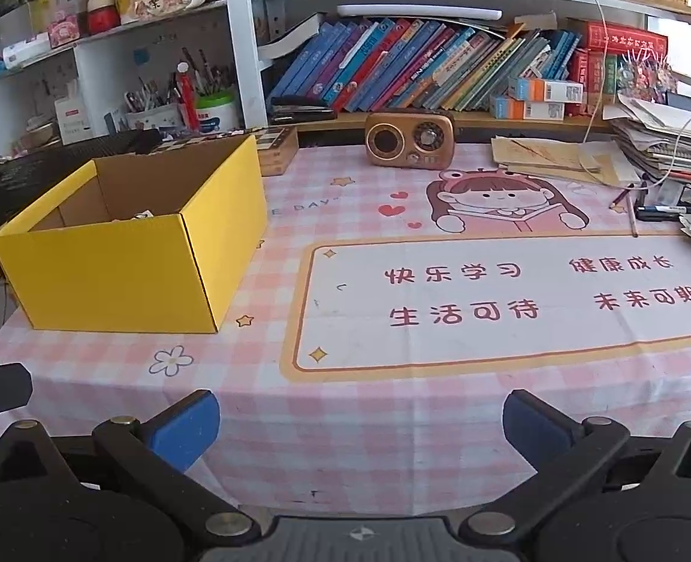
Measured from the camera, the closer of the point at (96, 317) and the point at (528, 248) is the point at (96, 317).
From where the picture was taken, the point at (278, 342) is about 370 mm away.
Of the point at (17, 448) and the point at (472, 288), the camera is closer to the point at (17, 448).
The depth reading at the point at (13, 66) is 782 mm.
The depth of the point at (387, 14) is 725 mm.
